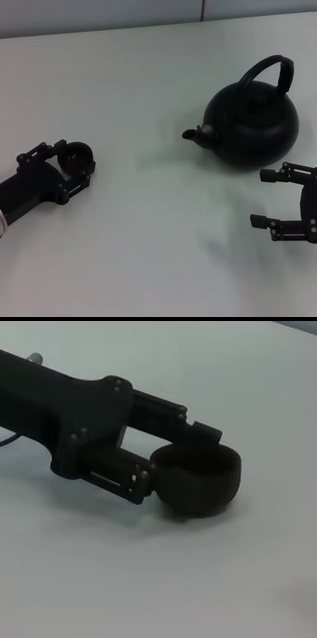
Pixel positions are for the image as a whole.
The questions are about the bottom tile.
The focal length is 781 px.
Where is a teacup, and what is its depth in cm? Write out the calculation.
Pixel: (197, 482)
Edge pixels: (153, 480), (239, 480)
Size in the image = 239 - 153 = 86 px
Actual size ≈ 5.0 cm
Distance = focal length × actual size / size in the image = 781 × 5.0 / 86 = 45.4 cm
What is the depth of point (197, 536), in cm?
42.5
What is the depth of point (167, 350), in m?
0.762
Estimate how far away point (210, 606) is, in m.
0.365
